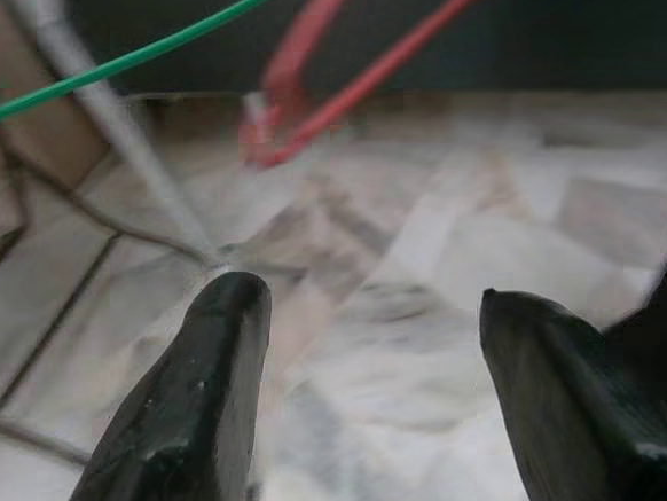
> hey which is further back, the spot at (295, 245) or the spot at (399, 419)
Farther: the spot at (295, 245)
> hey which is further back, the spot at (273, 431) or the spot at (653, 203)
Farther: the spot at (653, 203)
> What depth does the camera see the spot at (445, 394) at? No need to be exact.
I'd estimate 0.83 m.
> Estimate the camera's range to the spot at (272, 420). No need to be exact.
Estimated at 0.84 m.
